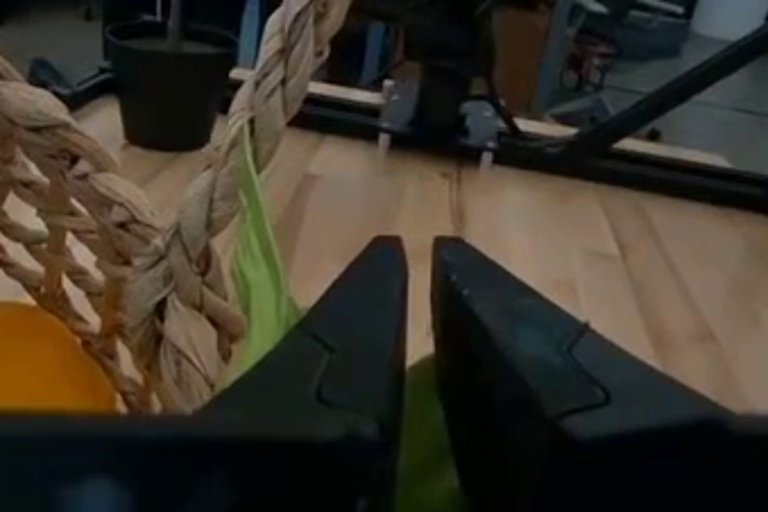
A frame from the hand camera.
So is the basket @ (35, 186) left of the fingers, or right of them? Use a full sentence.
The side of the gripper that the basket @ (35, 186) is on is the left.
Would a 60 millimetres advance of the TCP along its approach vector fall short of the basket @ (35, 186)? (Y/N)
Y
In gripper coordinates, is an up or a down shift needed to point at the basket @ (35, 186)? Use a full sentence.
For pointing at the basket @ (35, 186), the required vertical shift in the gripper's own frame is down.
